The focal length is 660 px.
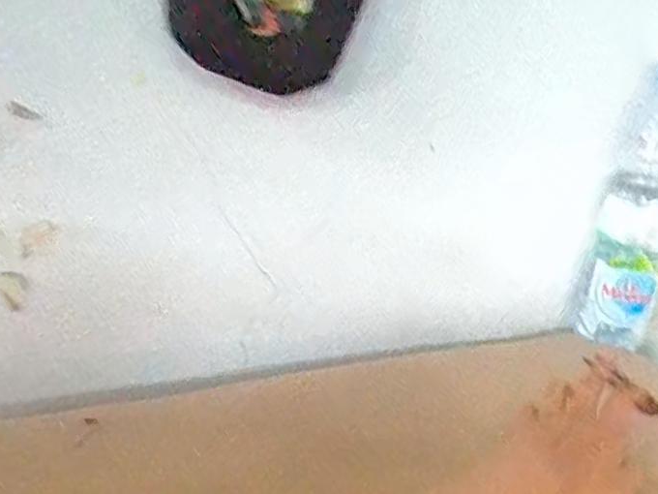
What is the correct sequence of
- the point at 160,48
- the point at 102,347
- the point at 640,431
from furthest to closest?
1. the point at 102,347
2. the point at 160,48
3. the point at 640,431

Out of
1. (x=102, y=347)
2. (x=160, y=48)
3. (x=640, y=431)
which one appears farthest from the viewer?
(x=102, y=347)

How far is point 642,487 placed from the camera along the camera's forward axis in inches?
18.02

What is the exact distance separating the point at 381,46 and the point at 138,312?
14.18 inches

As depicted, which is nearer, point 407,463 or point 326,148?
point 407,463

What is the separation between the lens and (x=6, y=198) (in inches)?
21.04

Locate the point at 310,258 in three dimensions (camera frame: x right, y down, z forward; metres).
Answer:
(-0.020, 0.012, 0.723)

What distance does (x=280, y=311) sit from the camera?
0.731m

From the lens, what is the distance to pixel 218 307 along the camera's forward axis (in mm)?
710

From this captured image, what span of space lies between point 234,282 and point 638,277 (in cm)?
43.9

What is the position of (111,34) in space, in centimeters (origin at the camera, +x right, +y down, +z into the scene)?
(-16.2, -15.9, 50.3)

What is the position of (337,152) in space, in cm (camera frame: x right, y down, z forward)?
(0.8, -9.4, 65.6)

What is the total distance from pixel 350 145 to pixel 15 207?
304mm

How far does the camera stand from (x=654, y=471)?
0.475m

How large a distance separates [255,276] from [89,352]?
0.607 feet

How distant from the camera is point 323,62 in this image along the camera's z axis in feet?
1.963

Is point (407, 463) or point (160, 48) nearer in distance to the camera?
point (407, 463)

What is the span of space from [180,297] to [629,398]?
17.24 inches

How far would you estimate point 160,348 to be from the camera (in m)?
0.715

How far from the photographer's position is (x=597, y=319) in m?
0.728

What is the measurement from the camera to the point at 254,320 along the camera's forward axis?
72.1 centimetres

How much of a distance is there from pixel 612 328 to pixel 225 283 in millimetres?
430

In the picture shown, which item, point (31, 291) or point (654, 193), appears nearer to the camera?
point (31, 291)
